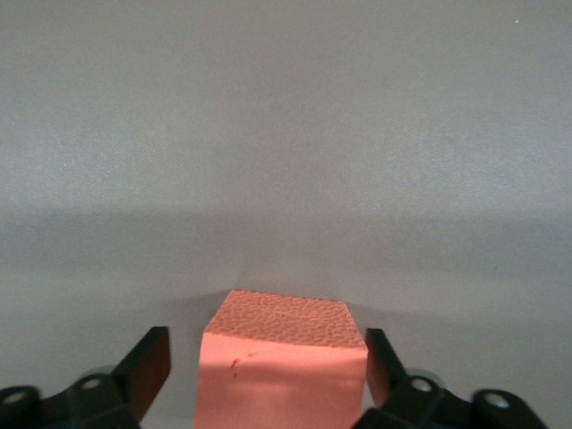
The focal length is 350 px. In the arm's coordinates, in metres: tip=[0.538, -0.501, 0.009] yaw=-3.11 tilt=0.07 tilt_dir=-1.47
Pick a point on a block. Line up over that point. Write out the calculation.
Block: at (282, 364)
Going straight down, the gripper lands at: (267, 349)
Offset right in the image ~ 0.008 m
Offset up in the image ~ 0.014 m (as if seen from straight overhead; perspective puts the point's pixel below the landing spot)
Image right, in the arm's axes = (cos(yaw), sin(yaw)) = (cos(-3.11), sin(-3.11)) = (-1.000, -0.032)
Image up, in the arm's axes = (-sin(yaw), cos(yaw)) = (0.032, -1.000)
Move = offset right * image right + offset up * image up = 0.008 * (-1.000, -0.032) + 0.014 * (0.032, -1.000) = (-0.008, -0.014) m
Goal = tip + move = (0.538, -0.501) + (-0.008, -0.014) = (0.530, -0.515) m
Length of the move = sqrt((-0.008)**2 + (-0.014)**2) = 0.016 m
Already lined up (within 0.02 m)? 0.016 < 0.02, so yes
